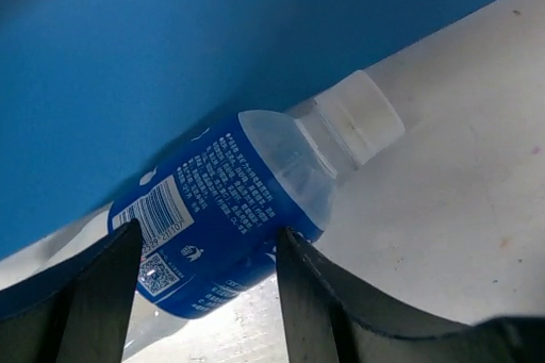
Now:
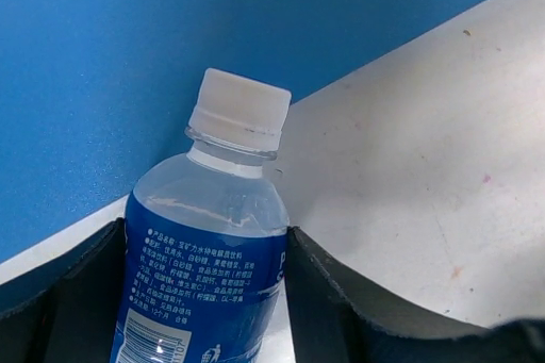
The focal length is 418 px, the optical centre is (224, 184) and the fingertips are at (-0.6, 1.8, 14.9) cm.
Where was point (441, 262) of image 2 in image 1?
[489, 232]
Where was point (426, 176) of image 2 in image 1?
[475, 147]
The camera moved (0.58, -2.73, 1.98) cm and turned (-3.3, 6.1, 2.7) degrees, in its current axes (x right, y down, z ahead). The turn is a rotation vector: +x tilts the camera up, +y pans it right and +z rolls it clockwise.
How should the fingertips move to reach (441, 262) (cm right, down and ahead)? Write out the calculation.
In image 1: (489, 232)
Lens distortion: small
With the camera's turn undone = (489, 232) rotated by (3.3, -6.1, -2.7) degrees = (431, 195)
Parallax in y = 195 - 262 = -67 px
Pixels from centre = 195 - 184 = 11 px
Depth = (focal length * move down - pixels from centre * move ahead) / parallax = (418 * (-2.73) - 11 * 1.98) / (-67) = (-1141.14 - 21.78) / (-67) = -1162.92 / (-67) = 17.4 cm
Right of the camera = (x - centre x) * depth / focal length = (441 - 224) * 17.4 / 418 = 9.0 cm
Down from the camera = (y - centre y) * depth / focal length = (262 - 184) * 17.4 / 418 = 3.2 cm
Offset = (right, down, depth) - fingertips = (9.0, 3.2, 17.4) - (-0.6, 1.8, 14.9) = (9.6, 1.4, 2.5) cm
Is that point where the fingertips would close? no
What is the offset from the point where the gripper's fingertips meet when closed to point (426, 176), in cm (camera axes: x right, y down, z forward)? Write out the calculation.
In image 1: (475, 147)
Lens distortion: small
With the camera's turn undone = (475, 147) rotated by (3.3, -6.1, -2.7) degrees = (417, 115)
Parallax in y = 115 - 176 = -61 px
Pixels from centre = 115 - 184 = -69 px
Depth = (focal length * move down - pixels from centre * move ahead) / parallax = (418 * (-2.73) - (-69) * 1.98) / (-61) = (-1141.14 - (-136.62)) / (-61) = -1004.52 / (-61) = 16.5 cm
Right of the camera = (x - centre x) * depth / focal length = (426 - 224) * 16.5 / 418 = 8.0 cm
Down from the camera = (y - centre y) * depth / focal length = (176 - 184) * 16.5 / 418 = -0.3 cm
Offset = (right, down, depth) - fingertips = (8.0, -0.3, 16.5) - (-0.6, 1.8, 14.9) = (8.6, -2.1, 1.6) cm
Is that point where the fingertips would close? no
